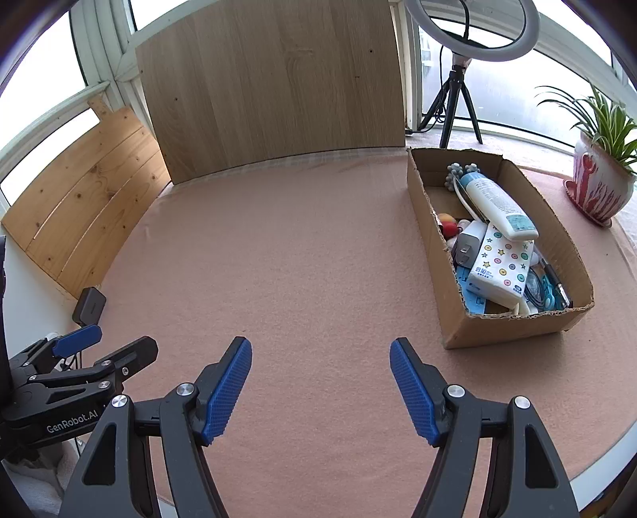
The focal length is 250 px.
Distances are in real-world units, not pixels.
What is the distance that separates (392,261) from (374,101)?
0.335 meters

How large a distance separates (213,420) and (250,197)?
1.237 feet

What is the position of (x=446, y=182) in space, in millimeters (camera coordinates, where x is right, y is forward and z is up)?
(182, 301, 135)

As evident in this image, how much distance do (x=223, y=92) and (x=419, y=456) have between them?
0.620m

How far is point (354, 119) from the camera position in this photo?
1.316ft

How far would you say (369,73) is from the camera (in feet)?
1.090

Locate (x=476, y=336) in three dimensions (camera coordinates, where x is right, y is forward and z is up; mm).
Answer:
(126, 164, -48)

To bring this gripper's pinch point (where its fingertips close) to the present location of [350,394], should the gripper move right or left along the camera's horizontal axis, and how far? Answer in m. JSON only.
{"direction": "right", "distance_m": 0.025}

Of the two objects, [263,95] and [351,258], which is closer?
[351,258]

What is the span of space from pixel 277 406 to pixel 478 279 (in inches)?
8.03

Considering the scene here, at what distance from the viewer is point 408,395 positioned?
0.084m

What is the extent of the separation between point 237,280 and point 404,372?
0.764 ft

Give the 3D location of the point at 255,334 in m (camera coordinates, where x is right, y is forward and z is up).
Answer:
(-0.064, 0.234, -0.058)

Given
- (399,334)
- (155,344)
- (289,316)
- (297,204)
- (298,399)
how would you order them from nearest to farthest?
1. (155,344)
2. (298,399)
3. (399,334)
4. (289,316)
5. (297,204)

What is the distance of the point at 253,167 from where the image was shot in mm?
460

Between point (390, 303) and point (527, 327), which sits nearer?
point (527, 327)

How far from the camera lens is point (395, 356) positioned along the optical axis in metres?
0.106

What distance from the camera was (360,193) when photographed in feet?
1.120

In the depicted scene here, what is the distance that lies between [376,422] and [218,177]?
0.520m

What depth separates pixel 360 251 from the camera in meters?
0.275

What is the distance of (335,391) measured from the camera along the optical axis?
18.9cm

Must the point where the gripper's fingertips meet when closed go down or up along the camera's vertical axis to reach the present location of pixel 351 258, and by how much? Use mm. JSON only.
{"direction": "up", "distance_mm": 57}

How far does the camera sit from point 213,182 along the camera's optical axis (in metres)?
0.459

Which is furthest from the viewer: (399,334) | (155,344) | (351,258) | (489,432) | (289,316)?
(351,258)

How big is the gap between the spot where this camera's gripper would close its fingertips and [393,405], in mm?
99

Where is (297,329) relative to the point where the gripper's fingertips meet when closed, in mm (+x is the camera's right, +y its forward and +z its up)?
(-22, 101, -14)

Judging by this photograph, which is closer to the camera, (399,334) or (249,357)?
(249,357)
